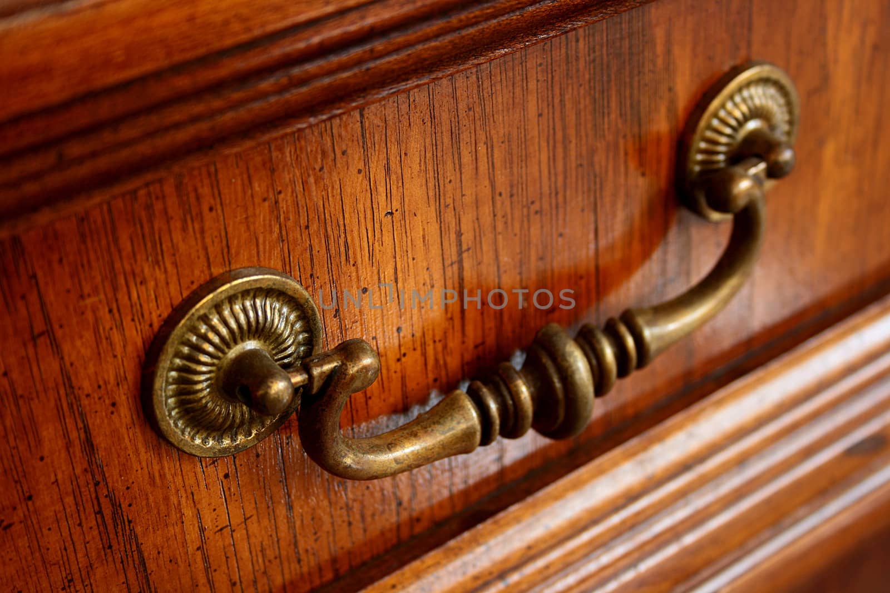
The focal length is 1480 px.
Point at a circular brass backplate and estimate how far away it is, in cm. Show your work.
Location: (213, 346)
Opposite edges: (168, 438), (284, 275)
Span in the image = √((284 - 168)² + (438 - 275)²) = 200 px
Actual span ≈ 2.9 cm
Depth = focal length × actual span / span in the image = 1480 × 2.9 / 200 = 21.5 cm
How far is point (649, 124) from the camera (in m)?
0.255
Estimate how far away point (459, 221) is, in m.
0.236
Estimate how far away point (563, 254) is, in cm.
25.6
